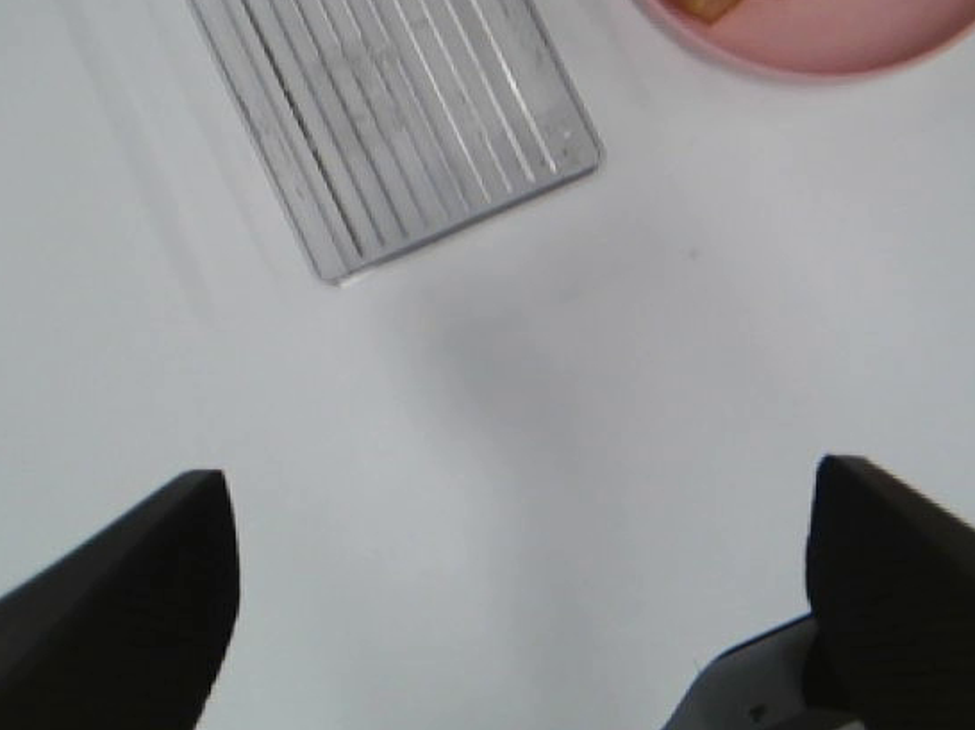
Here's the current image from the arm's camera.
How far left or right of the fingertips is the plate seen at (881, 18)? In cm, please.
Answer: Probably 17.5 centimeters to the right.
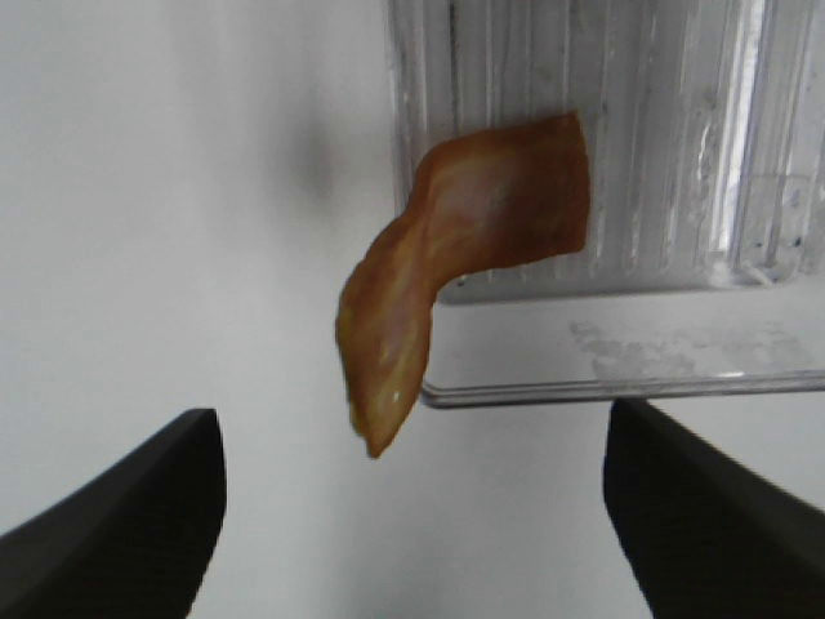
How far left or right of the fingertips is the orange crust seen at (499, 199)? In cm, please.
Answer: Probably 2.8 centimeters to the right.
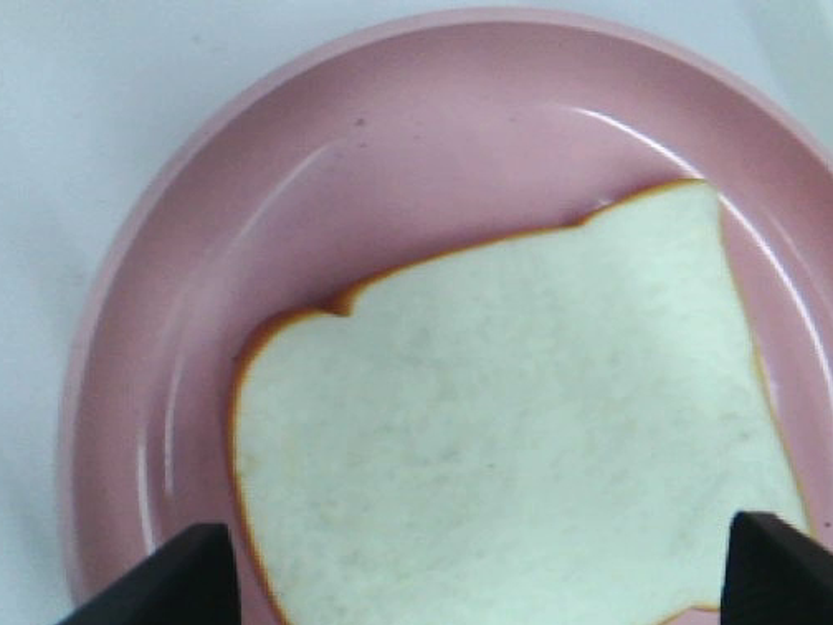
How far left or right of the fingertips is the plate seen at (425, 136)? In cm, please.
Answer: Probably 1.1 centimeters to the left.
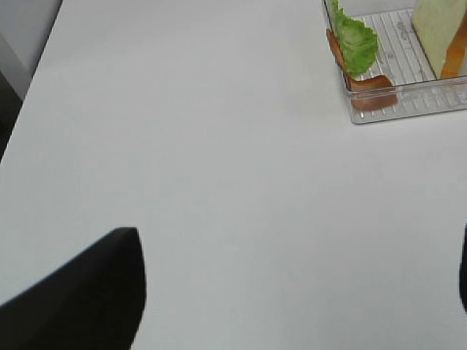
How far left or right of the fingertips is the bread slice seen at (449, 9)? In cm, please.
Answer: Probably 14.9 centimeters to the right.
